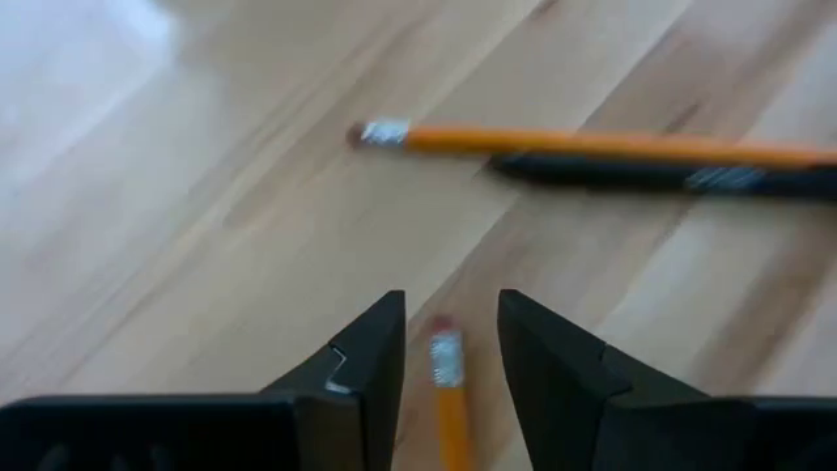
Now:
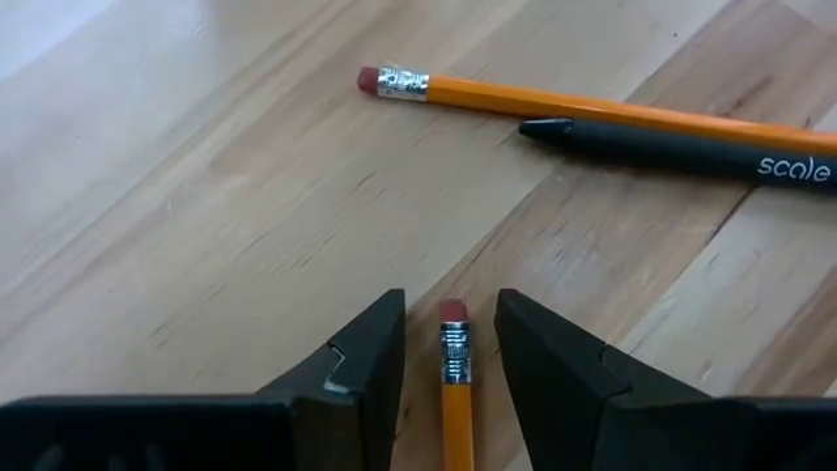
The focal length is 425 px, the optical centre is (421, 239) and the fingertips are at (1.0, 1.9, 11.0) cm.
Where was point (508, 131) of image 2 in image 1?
[478, 168]
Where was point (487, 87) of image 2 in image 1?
[458, 131]
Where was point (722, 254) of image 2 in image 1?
[671, 257]
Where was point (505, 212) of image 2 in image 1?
[481, 235]
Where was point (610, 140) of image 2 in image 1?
[563, 170]
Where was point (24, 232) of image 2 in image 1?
[80, 285]
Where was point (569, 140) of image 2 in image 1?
[529, 173]
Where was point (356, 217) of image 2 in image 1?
[352, 251]
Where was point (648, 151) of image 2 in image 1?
[597, 175]
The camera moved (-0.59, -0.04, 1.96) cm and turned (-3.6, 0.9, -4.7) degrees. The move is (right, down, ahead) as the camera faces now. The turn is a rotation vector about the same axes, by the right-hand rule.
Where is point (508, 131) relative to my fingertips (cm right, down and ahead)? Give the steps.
Same point in image 1: (478, 168)
Lens distortion: small
With the camera's turn undone = (478, 168) rotated by (3.6, -0.9, 4.7) degrees = (479, 145)
Parallax in x = 479 − 508 = -29 px
Pixels from centre = 479 − 421 = 58 px
Depth = (focal length × move right − pixels from centre × move ahead) / parallax = (425 × (-0.59) − 58 × 1.96) / (-29) = (-250.75 − 113.68) / (-29) = -364.43 / (-29) = 12.6 cm
Right of the camera = (x − centre x) × depth / focal length = (508 − 421) × 12.6 / 425 = 2.6 cm
Down from the camera = (y − centre y) × depth / focal length = (131 − 239) × 12.6 / 425 = -3.2 cm
From the fingertips = (right, down, depth) − fingertips = (2.6, -3.2, 12.6) − (1.0, 1.9, 11.0) = (1.6, -5.1, 1.6) cm
Between the fingers? no
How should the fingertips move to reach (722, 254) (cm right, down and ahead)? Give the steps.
Same point in image 1: (671, 257)
Lens distortion: small
With the camera's turn undone = (671, 257) rotated by (3.6, -0.9, 4.7) degrees = (660, 250)
Parallax in x = 660 − 722 = -62 px
Pixels from centre = 660 − 421 = 239 px
Depth = (focal length × move right − pixels from centre × move ahead) / parallax = (425 × (-0.59) − 239 × 1.96) / (-62) = (-250.75 − 468.44) / (-62) = -719.19 / (-62) = 11.6 cm
Right of the camera = (x − centre x) × depth / focal length = (722 − 421) × 11.6 / 425 = 8.2 cm
Down from the camera = (y − centre y) × depth / focal length = (254 − 239) × 11.6 / 425 = 0.4 cm
From the fingertips = (right, down, depth) − fingertips = (8.2, 0.4, 11.6) − (1.0, 1.9, 11.0) = (7.2, -1.5, 0.6) cm
Between the fingers? no
